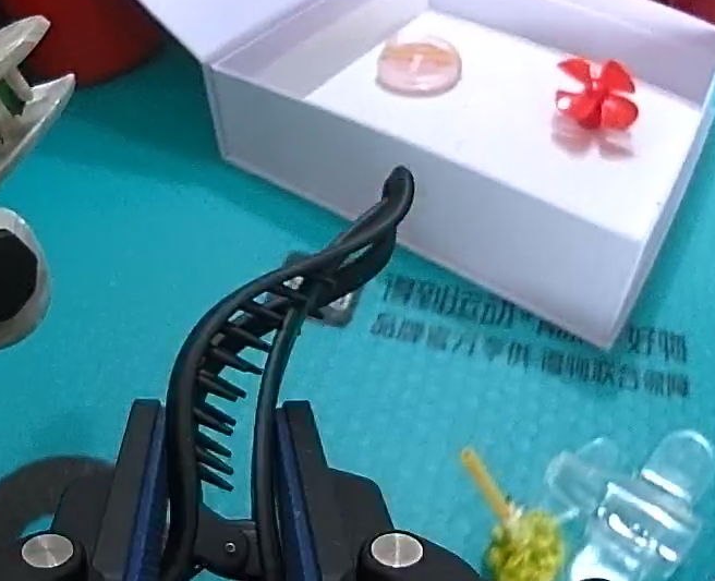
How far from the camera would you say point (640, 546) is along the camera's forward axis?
0.621 feet

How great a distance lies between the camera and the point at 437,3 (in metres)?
0.457

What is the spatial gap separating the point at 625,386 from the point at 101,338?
218 millimetres

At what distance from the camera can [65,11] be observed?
1.227ft

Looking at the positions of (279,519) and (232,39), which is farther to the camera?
(232,39)

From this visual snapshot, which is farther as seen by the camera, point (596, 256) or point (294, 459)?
point (596, 256)

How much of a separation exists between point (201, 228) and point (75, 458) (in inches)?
5.15

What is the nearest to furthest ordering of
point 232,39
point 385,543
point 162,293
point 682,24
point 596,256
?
point 385,543, point 596,256, point 162,293, point 232,39, point 682,24

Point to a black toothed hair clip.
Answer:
[258,329]

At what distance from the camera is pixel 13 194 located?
338 mm

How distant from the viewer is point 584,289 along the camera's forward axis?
0.842ft

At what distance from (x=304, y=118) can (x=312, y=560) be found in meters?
0.242

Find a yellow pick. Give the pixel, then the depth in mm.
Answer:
(520, 536), 191 mm

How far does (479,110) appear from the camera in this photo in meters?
0.375

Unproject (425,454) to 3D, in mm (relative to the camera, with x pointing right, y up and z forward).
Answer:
(26, -58, 237)

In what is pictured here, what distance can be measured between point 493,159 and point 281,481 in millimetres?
277

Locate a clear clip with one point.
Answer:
(629,493)

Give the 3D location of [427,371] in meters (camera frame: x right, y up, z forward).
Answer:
(0.028, -0.031, 0.262)

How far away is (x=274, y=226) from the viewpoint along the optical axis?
0.318 m

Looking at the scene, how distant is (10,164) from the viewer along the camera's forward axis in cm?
14.9
